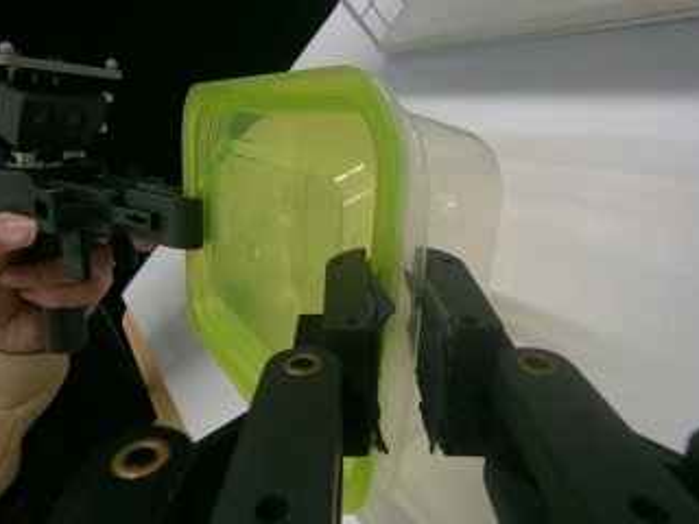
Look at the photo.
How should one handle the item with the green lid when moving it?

Hold it firmly by its sides without squeezing hard enough to bend the plastic.

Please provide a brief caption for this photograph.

Gripper holding a green-lidded plastic container

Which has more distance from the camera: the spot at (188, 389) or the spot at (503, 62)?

the spot at (188, 389)

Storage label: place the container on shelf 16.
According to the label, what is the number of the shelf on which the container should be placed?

The container should be placed on shelf 16.

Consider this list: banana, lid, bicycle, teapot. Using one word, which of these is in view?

Lid

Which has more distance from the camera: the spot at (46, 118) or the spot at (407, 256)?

the spot at (46, 118)

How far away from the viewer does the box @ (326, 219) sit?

Depth: 0.174 metres.

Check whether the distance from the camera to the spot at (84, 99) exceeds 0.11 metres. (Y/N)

Y

